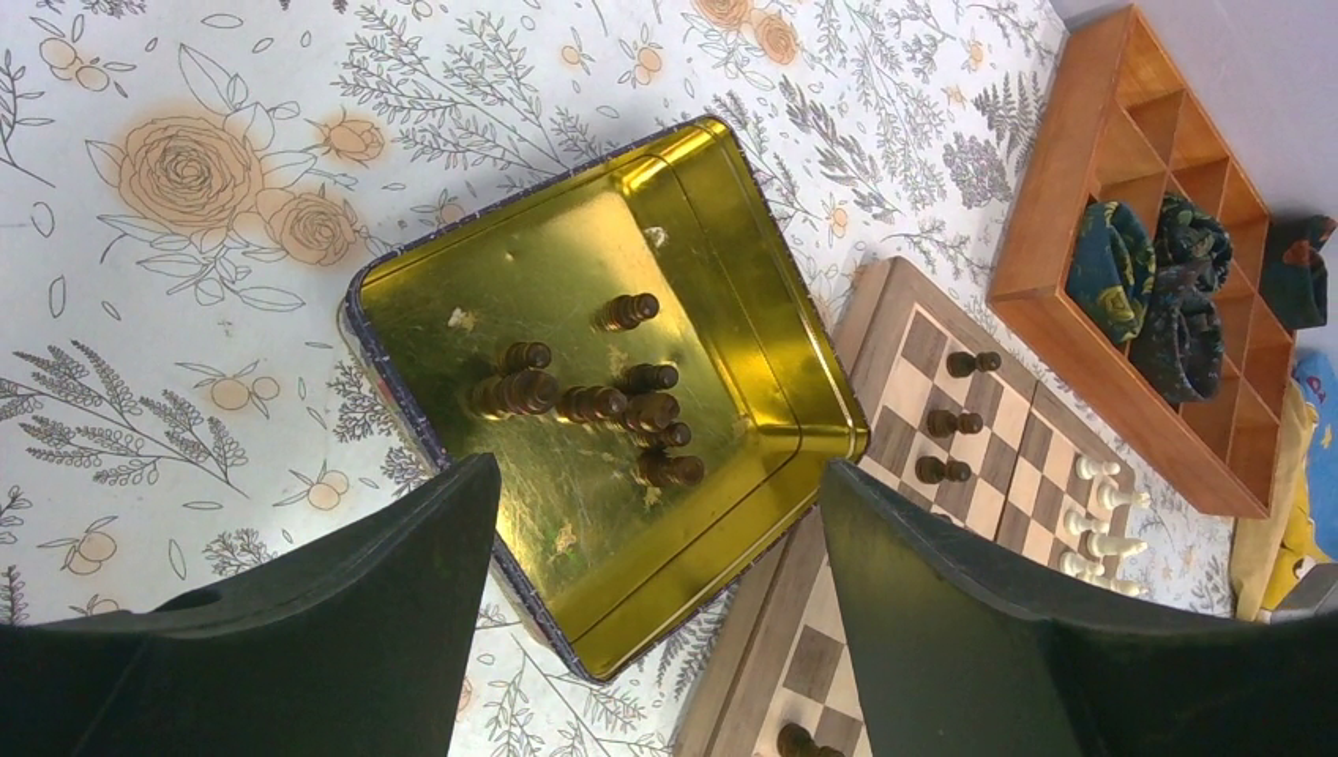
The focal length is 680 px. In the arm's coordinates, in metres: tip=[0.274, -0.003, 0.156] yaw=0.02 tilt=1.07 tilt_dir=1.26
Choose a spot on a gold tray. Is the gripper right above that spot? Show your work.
Gold tray: at (620, 552)
Where the gripper would land: (482, 464)
Error right in the picture ≈ 0.061 m
Error up in the picture ≈ -0.039 m
Picture right, in the arm's axes = (cos(yaw), sin(yaw)) = (cos(0.02), sin(0.02)) = (1.000, 0.020)
Picture up, in the arm's axes = (-sin(yaw), cos(yaw)) = (-0.020, 1.000)
Move = error right × picture right + error up × picture up = 0.061 × (1.000, 0.020) + (-0.039) × (-0.020, 1.000) = (0.062, -0.038) m
Goal = tip + move = (0.274, -0.003) + (0.062, -0.038) = (0.336, -0.041) m
Distance to move = √(0.062² + (-0.038)²) = 0.073 m
Lined up (within 0.02 m)? 0.073 ≥ 0.02, so no
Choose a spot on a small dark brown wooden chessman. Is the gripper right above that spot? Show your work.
Small dark brown wooden chessman: at (963, 363)
Where the gripper would land: (482, 464)
Error right in the picture ≈ 0.263 m
Error up in the picture ≈ 0.057 m
Picture right, in the arm's axes = (cos(yaw), sin(yaw)) = (cos(0.02), sin(0.02)) = (1.000, 0.020)
Picture up, in the arm's axes = (-sin(yaw), cos(yaw)) = (-0.020, 1.000)
Move = error right × picture right + error up × picture up = 0.263 × (1.000, 0.020) + 0.057 × (-0.020, 1.000) = (0.262, 0.062) m
Goal = tip + move = (0.274, -0.003) + (0.262, 0.062) = (0.536, 0.059) m
Distance to move = √(0.262² + 0.062²) = 0.269 m
Lined up (within 0.02 m)? 0.269 ≥ 0.02, so no
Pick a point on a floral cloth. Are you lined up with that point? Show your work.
Floral cloth: at (248, 141)
Where the gripper would land: (482, 464)
Error right in the picture ≈ -0.089 m
Error up in the picture ≈ 0.115 m
Picture right, in the arm's axes = (cos(yaw), sin(yaw)) = (cos(0.02), sin(0.02)) = (1.000, 0.020)
Picture up, in the arm's axes = (-sin(yaw), cos(yaw)) = (-0.020, 1.000)
Move = error right × picture right + error up × picture up = -0.089 × (1.000, 0.020) + 0.115 × (-0.020, 1.000) = (-0.091, 0.113) m
Goal = tip + move = (0.274, -0.003) + (-0.091, 0.113) = (0.183, 0.110) m
Distance to move = √((-0.091)² + 0.113²) = 0.145 m
Lined up (within 0.02 m)? 0.145 ≥ 0.02, so no
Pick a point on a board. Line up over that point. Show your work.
Board: at (778, 678)
Where the gripper would land: (482, 464)
Error right in the picture ≈ 0.137 m
Error up in the picture ≈ -0.101 m
Picture right, in the arm's axes = (cos(yaw), sin(yaw)) = (cos(0.02), sin(0.02)) = (1.000, 0.020)
Picture up, in the arm's axes = (-sin(yaw), cos(yaw)) = (-0.020, 1.000)
Move = error right × picture right + error up × picture up = 0.137 × (1.000, 0.020) + (-0.101) × (-0.020, 1.000) = (0.139, -0.098) m
Goal = tip + move = (0.274, -0.003) + (0.139, -0.098) = (0.413, -0.101) m
Distance to move = √(0.139² + (-0.098)²) = 0.170 m
Already lined up (within 0.02 m)? 0.170 ≥ 0.02, so no
